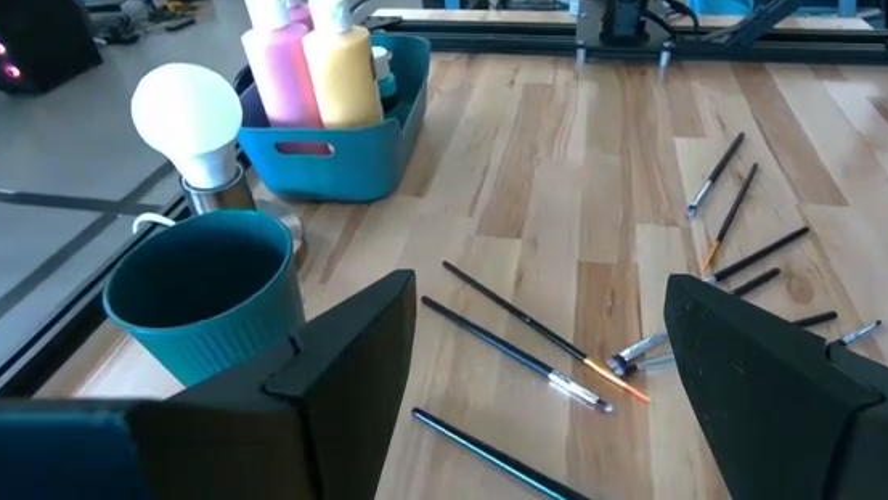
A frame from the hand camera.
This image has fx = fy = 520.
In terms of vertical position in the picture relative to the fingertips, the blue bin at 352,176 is further up.
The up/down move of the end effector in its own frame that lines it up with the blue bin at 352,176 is 6 cm down.
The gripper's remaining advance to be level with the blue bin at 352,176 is 31 cm.
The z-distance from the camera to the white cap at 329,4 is 37 cm.
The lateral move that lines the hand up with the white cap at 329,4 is 13 cm left.
